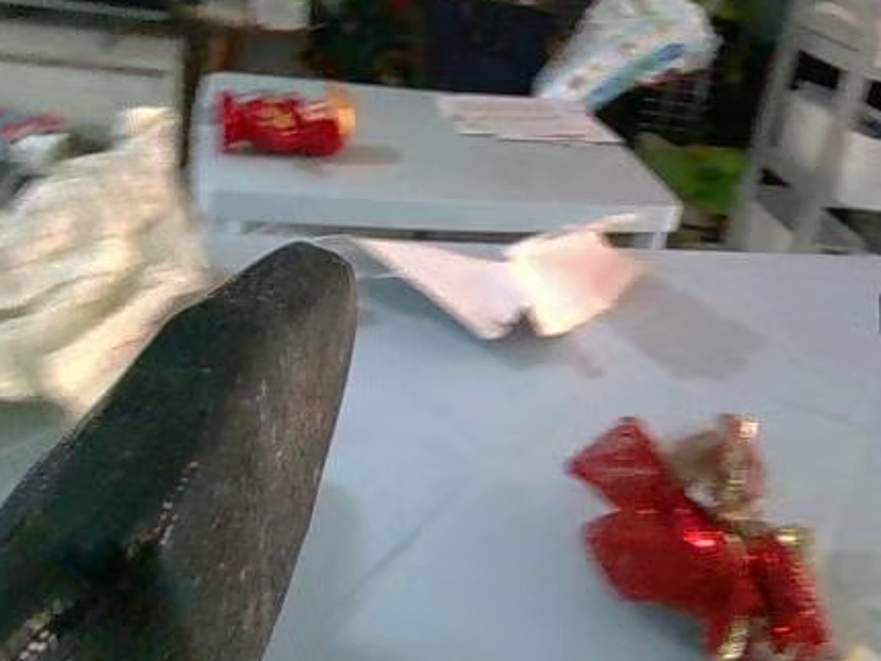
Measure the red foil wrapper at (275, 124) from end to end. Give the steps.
Real size ≈ 17.4 cm
Opposite edges: (221, 127), (354, 122)
Apparent size = √((354 - 221)² + (127 - 122)²) = 133 px
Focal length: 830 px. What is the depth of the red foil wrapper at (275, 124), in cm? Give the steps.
Distance = focal length × real size / apparent size = 830 × 17.4 / 133 = 108.6 cm
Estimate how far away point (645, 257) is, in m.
0.467
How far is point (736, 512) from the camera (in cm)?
23.9
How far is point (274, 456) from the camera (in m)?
0.072
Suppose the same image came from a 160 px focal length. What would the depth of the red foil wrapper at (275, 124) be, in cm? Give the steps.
Distance = focal length × real size / apparent size = 160 × 17.4 / 133 = 20.9 cm
